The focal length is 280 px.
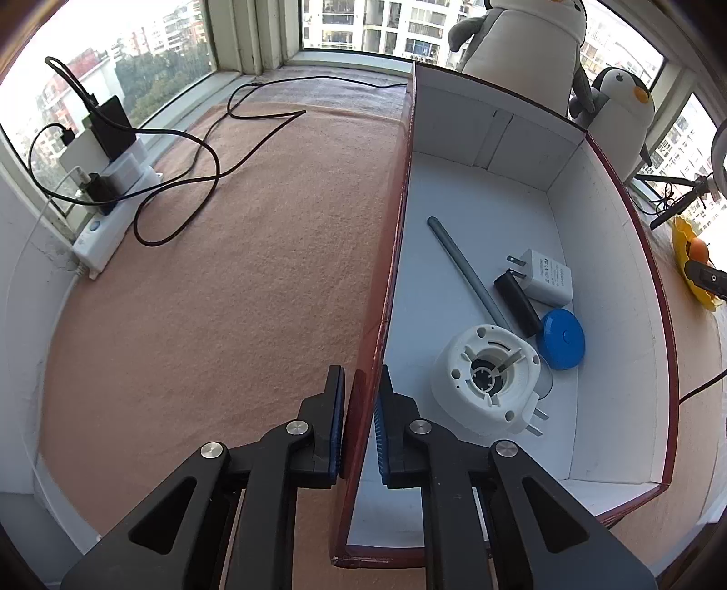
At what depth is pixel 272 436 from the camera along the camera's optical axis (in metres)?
0.07

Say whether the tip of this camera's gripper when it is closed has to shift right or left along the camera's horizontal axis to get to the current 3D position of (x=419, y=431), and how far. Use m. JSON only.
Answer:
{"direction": "right", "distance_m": 0.018}

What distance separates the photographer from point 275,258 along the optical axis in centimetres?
20.0

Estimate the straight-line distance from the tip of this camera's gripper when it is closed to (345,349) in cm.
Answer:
4.7

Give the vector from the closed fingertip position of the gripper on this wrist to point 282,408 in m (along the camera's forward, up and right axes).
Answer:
(0.029, -0.031, -0.047)

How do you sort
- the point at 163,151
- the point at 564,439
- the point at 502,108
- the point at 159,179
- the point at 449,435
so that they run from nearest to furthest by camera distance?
the point at 449,435
the point at 564,439
the point at 502,108
the point at 159,179
the point at 163,151

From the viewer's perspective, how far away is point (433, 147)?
0.25m

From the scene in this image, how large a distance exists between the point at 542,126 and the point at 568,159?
54 millimetres

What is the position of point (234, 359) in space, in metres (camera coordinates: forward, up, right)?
(0.169, -0.038, -0.082)

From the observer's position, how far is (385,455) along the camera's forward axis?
71mm

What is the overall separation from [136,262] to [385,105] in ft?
1.14

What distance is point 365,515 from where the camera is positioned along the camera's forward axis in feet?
0.44

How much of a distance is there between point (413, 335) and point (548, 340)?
0.350ft

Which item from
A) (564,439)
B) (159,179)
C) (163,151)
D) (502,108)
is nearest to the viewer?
(564,439)

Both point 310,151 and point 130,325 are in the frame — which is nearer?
point 130,325

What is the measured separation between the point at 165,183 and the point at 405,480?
311mm

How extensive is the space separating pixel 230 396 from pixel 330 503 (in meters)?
0.09

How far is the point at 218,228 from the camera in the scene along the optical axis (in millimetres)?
209

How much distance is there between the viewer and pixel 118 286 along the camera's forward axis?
7.16 inches

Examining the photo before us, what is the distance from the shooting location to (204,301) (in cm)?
18.4

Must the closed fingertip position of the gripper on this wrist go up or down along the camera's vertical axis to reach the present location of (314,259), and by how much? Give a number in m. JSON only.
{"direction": "up", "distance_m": 0.065}

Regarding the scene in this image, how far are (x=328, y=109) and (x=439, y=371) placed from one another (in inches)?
13.04

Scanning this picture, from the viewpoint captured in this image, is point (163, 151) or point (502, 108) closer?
point (502, 108)

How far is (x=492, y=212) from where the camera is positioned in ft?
0.77

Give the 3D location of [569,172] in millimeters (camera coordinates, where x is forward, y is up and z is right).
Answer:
(210, 137, 224)

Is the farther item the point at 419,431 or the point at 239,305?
the point at 239,305

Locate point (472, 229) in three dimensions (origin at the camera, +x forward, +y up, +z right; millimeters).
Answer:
(223, 62, 99)
